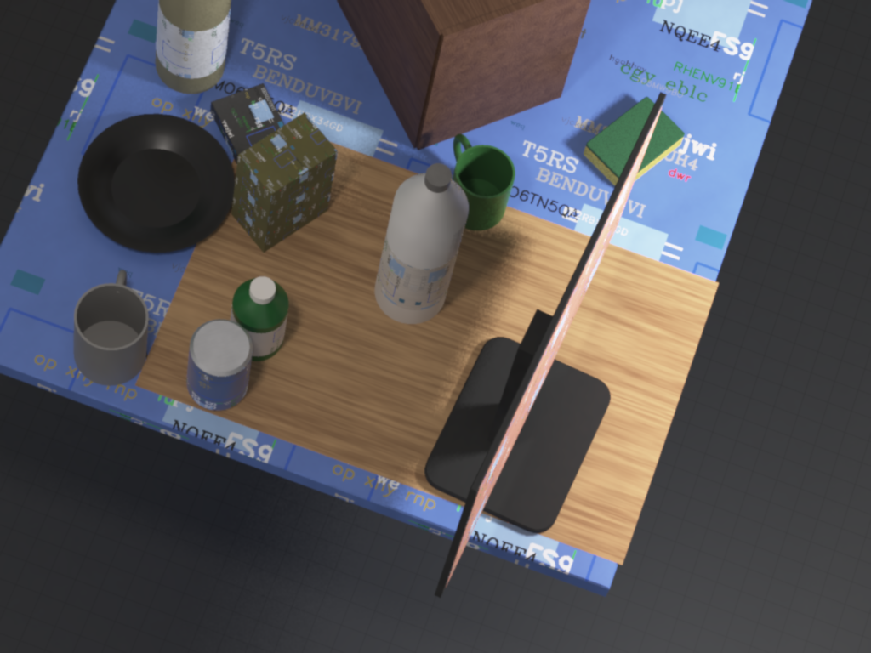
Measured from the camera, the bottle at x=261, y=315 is 3.50 m away.
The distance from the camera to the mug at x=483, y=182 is 3.72 m.
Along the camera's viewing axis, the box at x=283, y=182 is 3.52 m out.
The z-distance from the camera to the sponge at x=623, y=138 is 3.75 m.
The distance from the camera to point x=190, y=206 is 3.66 m.
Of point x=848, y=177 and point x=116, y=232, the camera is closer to point x=116, y=232.
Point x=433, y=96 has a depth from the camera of 3.62 m.
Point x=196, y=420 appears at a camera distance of 3.55 m.
